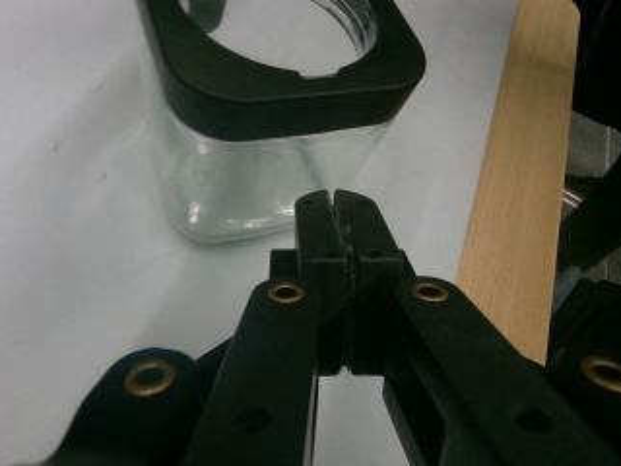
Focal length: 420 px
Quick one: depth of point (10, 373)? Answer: 12.6 cm
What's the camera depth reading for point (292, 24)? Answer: 24.1 cm
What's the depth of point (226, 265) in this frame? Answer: 16.3 cm
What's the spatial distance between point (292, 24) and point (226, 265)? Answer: 15.6 cm
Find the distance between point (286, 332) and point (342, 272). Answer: 2.0 cm
